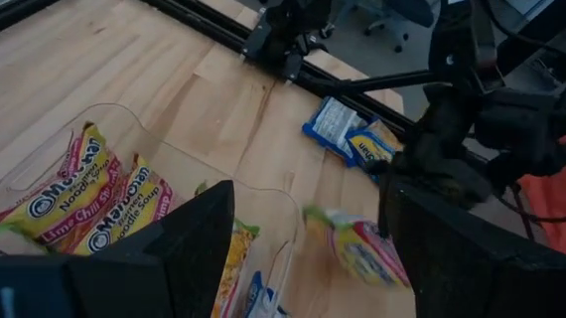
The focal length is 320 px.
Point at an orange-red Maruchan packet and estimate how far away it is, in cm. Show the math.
Location: (62, 205)
Edges: (46, 181), (88, 222)
Span in pixels = √((88 - 46)² + (222 - 181)²) = 59 px
Physical span ≈ 5.3 cm
Depth = focal length × physical span / span in pixels = 320 × 5.3 / 59 = 28.7 cm
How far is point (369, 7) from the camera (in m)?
3.240
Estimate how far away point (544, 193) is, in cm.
274.3
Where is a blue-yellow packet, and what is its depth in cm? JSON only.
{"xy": [373, 142], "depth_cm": 62.5}
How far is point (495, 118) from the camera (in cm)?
36.0
